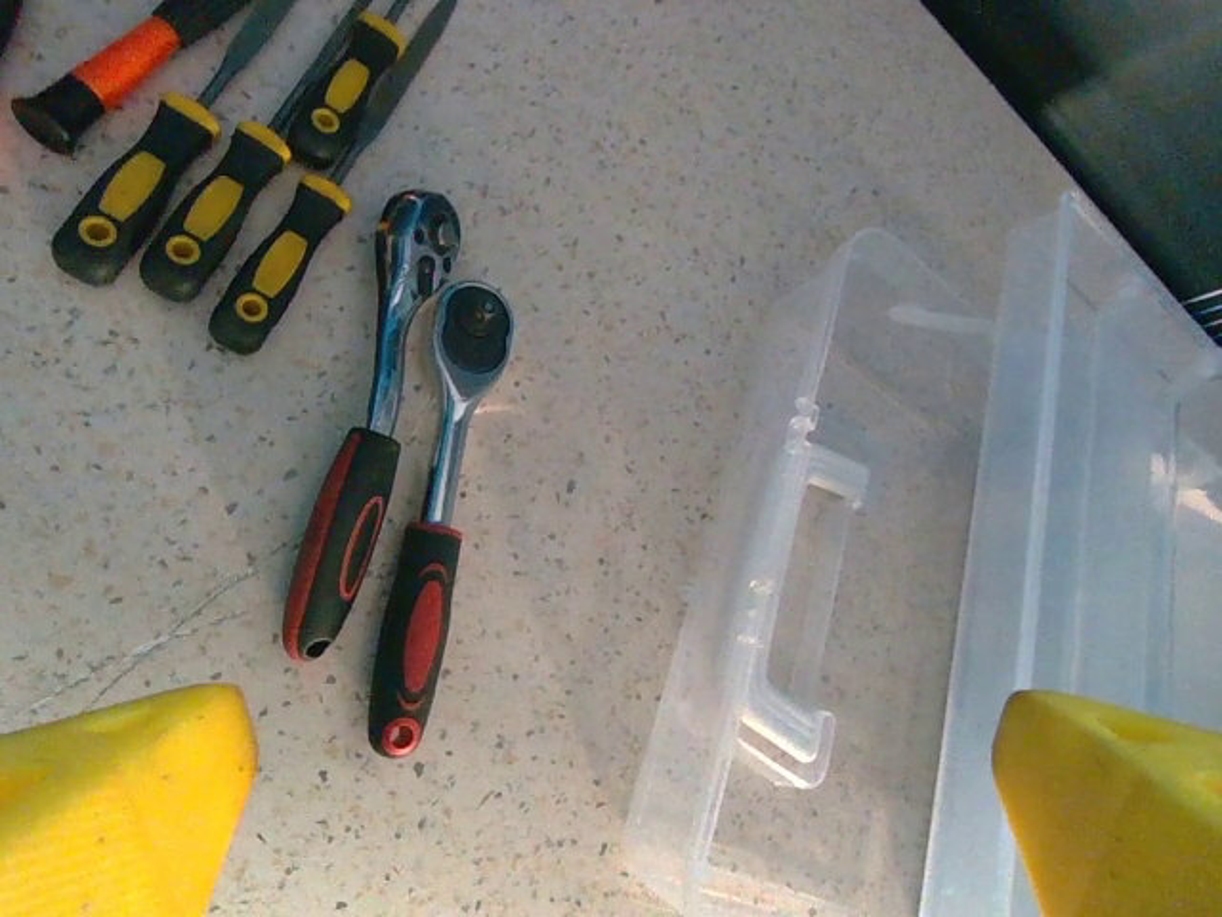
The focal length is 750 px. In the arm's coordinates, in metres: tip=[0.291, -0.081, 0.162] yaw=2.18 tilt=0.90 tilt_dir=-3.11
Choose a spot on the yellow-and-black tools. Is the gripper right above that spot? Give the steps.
Yellow-and-black tools: at (209, 207)
Where the gripper would land: (331, 676)
Error right in the picture ≈ -0.049 m
Error up in the picture ≈ 0.128 m
Picture right, in the arm's axes = (cos(yaw), sin(yaw)) = (cos(2.18), sin(2.18)) = (-0.572, 0.820)
Picture up, in the arm's axes = (-sin(yaw), cos(yaw)) = (-0.820, -0.572)
Move = error right * picture right + error up * picture up = -0.049 * (-0.572, 0.820) + 0.128 * (-0.820, -0.572) = (-0.077, -0.113) m
New position = tip + move = (0.291, -0.081) + (-0.077, -0.113) = (0.214, -0.194) m
Length of the move = sqrt((-0.077)^2 + (-0.113)^2) = 0.137 m
Lined up (within 0.02 m)? 0.137 >= 0.02, so no
